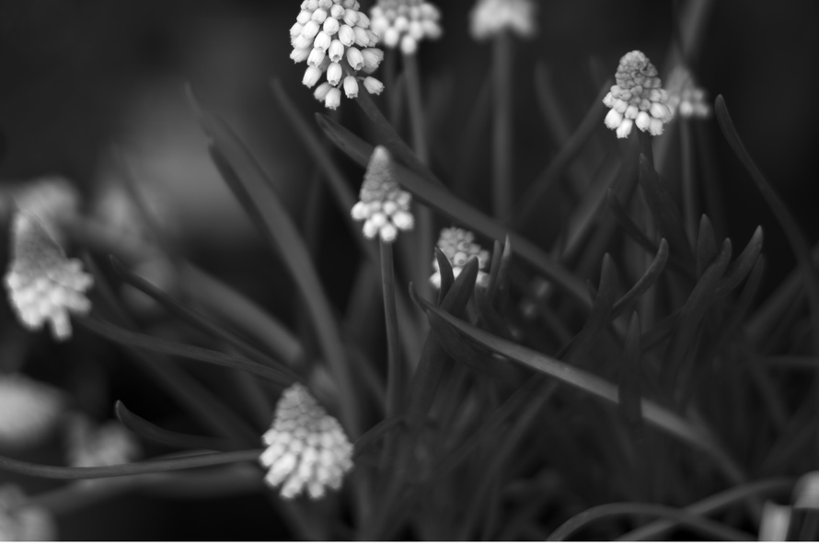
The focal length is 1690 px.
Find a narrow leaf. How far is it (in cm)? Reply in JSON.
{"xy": [286, 249], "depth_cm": 51.8}
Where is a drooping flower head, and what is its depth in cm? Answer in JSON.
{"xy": [335, 40], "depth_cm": 43.3}
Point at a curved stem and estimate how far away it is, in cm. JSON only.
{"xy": [112, 469], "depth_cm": 46.2}
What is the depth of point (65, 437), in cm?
61.4
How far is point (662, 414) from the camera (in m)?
0.49
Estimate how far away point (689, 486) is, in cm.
53.5
